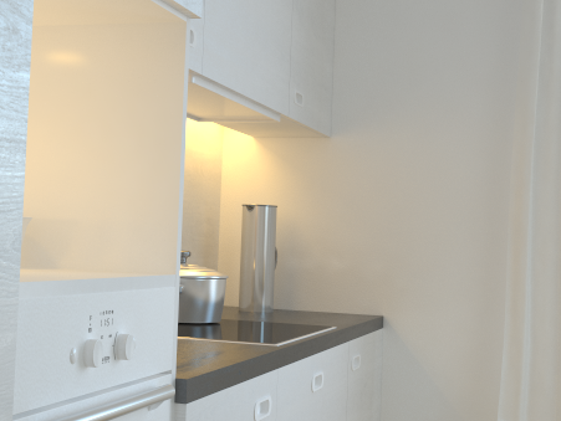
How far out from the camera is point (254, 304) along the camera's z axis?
3.63 metres

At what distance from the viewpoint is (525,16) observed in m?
3.61

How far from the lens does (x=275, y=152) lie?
3866mm

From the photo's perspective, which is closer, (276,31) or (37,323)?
(37,323)

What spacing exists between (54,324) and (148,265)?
45 centimetres

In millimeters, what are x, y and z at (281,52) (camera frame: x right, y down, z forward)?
(3, -451, 3142)

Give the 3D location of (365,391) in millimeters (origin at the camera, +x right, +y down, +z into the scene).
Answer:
(257, 558, 3446)

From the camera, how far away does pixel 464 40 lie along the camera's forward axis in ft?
12.2

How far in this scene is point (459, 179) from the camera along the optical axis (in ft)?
12.2

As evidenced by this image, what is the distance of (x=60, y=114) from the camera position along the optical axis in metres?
1.87

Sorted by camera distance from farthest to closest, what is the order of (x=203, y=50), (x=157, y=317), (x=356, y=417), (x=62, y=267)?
(x=356, y=417) > (x=203, y=50) > (x=62, y=267) > (x=157, y=317)

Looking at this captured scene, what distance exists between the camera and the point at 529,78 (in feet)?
11.8

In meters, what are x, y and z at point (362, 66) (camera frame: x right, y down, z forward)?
(0.28, -0.50, 3.80)

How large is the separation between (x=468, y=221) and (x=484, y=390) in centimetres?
55

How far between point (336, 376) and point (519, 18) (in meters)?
1.42

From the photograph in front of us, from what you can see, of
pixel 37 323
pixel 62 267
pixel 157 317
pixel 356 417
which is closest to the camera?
pixel 37 323

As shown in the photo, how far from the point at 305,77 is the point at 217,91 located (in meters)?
0.83

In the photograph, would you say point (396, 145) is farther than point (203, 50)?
Yes

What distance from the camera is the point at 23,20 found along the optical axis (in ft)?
4.01

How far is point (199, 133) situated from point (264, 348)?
140 cm

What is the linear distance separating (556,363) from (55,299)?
2.47m

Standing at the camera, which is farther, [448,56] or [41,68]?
[448,56]

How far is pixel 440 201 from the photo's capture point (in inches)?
146
